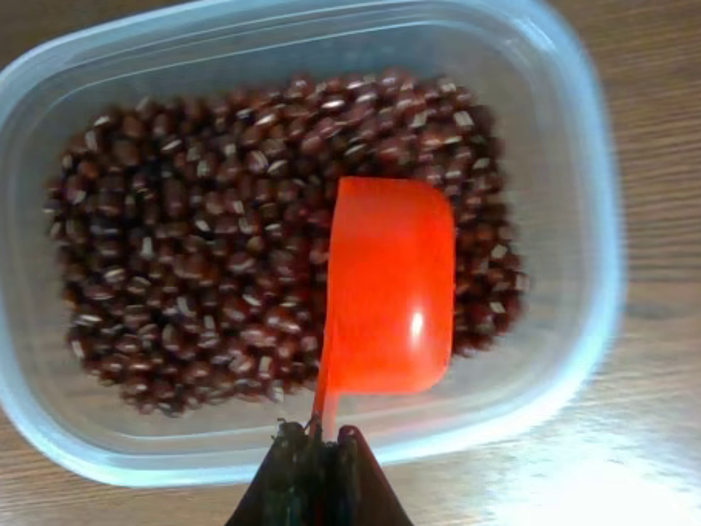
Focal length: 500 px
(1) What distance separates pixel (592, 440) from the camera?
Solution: about 19.6 centimetres
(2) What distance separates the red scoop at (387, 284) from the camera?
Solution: about 11.3 centimetres
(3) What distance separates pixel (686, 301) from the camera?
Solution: about 19.4 centimetres
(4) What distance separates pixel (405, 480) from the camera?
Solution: about 19.7 centimetres
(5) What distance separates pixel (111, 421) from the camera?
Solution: about 13.5 centimetres
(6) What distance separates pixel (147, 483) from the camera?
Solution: about 12.4 centimetres
